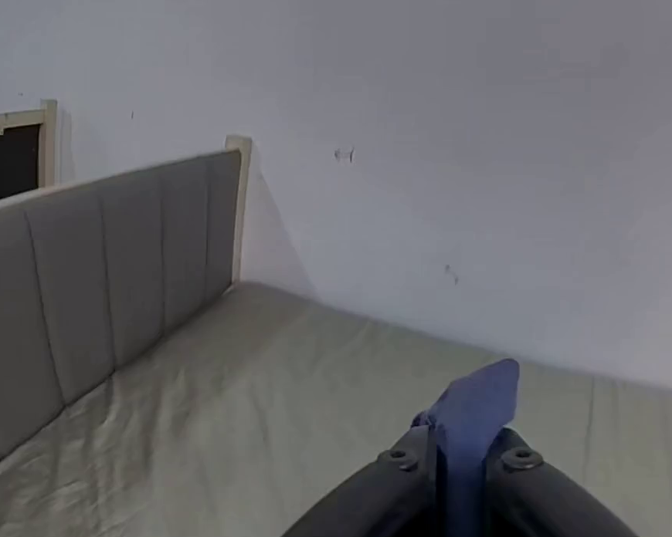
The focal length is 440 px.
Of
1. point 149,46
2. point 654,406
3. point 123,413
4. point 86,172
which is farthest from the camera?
point 86,172

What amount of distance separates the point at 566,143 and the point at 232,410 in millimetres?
895

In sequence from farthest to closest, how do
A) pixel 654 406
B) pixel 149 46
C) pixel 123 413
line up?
1. pixel 149 46
2. pixel 654 406
3. pixel 123 413

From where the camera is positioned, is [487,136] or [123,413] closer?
[123,413]

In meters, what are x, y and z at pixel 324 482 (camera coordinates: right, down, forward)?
(-0.034, 0.334, 0.647)

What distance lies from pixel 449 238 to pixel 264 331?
0.498 meters

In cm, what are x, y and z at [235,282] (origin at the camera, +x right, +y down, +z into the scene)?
(-28.5, 4.2, 124.2)

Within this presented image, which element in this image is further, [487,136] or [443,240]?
[443,240]

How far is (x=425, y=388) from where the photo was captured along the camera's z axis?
89.9cm

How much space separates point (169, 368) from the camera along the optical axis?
84.9 centimetres

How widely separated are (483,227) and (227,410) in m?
0.696

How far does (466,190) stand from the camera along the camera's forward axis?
98.7 cm

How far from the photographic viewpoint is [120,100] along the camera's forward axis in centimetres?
125.3

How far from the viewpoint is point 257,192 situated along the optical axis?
118.1cm

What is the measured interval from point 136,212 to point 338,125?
0.522 m

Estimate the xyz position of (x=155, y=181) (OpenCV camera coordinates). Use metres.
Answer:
(-0.362, -0.161, 0.825)

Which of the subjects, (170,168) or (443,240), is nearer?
(170,168)

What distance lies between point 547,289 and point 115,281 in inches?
37.76

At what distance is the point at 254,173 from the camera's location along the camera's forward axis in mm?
1166

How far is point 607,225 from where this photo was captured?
888 millimetres

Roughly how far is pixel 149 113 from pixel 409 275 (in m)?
0.910

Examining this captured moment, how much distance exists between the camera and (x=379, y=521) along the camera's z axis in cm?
7.2

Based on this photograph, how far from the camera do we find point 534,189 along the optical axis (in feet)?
3.038
